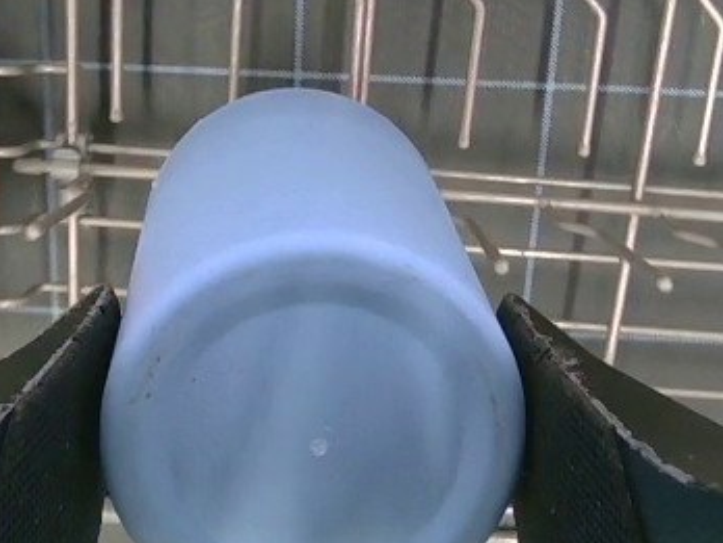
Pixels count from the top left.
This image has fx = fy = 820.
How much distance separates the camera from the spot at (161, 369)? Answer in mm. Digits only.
110

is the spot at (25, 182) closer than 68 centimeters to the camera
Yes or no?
Yes.

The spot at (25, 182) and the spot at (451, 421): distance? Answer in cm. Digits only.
27

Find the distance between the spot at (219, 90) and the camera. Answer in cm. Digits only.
33

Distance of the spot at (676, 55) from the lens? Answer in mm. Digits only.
329

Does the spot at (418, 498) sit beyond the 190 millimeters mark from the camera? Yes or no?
No.

